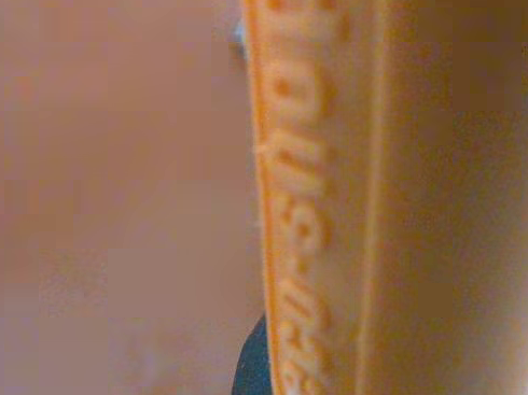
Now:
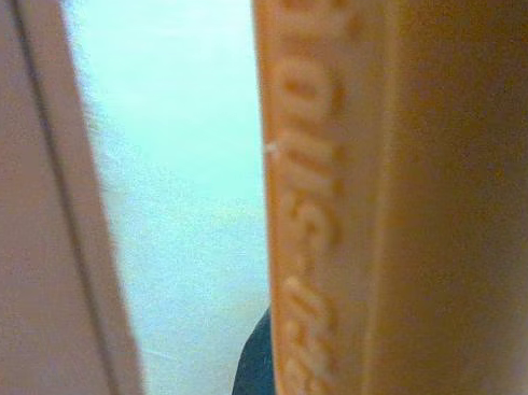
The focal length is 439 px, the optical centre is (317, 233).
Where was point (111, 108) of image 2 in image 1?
hidden
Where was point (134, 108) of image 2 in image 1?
hidden
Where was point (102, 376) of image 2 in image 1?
hidden
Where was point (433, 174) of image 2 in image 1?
moved
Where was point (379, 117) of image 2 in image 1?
moved
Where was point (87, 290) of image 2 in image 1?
hidden
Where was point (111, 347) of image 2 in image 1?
hidden
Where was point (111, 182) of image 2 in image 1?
hidden
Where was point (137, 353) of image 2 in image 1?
hidden
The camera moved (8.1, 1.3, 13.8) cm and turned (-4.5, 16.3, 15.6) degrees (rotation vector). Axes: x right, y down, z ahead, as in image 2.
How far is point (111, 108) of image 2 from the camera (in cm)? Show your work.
Same point in image 1: hidden, so can't triangulate
Estimated depth ≈ 39.1 cm
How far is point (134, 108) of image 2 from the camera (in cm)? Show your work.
Same point in image 1: hidden, so can't triangulate
Estimated depth ≈ 40.0 cm
